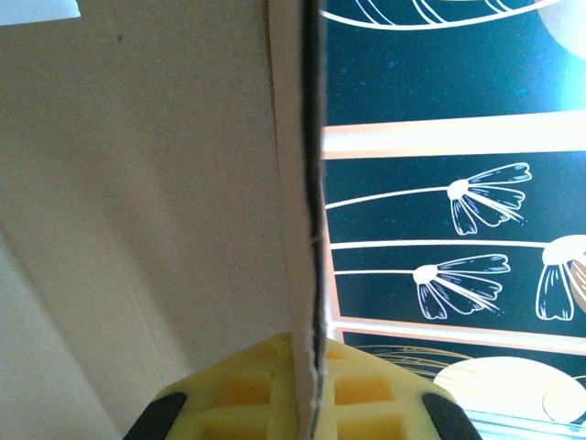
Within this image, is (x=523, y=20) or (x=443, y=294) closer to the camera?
(x=523, y=20)

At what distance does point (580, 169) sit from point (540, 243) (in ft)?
0.350

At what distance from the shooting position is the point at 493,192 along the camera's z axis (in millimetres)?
422

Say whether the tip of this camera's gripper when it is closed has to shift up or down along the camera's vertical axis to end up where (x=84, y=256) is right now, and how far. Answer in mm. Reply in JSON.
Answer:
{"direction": "up", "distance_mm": 23}

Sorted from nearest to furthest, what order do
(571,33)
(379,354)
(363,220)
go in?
(571,33) → (363,220) → (379,354)

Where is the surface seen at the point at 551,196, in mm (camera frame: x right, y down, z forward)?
(297, -29, 409)

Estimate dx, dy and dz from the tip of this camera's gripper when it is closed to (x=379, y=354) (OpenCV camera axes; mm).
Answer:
(163, 212, 580)

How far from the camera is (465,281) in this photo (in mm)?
516

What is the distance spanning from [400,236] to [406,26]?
0.261 m

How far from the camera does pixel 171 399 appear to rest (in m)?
0.062

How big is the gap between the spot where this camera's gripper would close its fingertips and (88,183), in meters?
0.075

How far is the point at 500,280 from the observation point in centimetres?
49.9

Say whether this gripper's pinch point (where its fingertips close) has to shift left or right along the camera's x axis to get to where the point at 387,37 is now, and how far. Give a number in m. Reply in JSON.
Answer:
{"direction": "right", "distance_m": 0.092}

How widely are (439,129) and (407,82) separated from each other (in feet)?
0.211

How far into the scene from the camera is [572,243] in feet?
1.442

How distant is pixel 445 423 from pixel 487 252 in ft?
1.579

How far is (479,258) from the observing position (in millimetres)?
486

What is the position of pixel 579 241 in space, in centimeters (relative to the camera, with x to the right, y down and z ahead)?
(35.0, 2.4, 43.6)

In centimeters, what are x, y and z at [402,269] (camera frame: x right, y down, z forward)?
(16.3, 7.0, 53.2)

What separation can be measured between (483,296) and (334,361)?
53.1 centimetres

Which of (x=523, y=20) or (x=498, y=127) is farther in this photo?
(x=498, y=127)

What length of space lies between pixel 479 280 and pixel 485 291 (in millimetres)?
23

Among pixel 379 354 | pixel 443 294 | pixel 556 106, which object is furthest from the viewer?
pixel 379 354

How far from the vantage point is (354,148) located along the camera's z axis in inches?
16.92

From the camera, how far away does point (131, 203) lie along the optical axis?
10.3cm

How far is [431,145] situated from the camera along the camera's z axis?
0.406 m
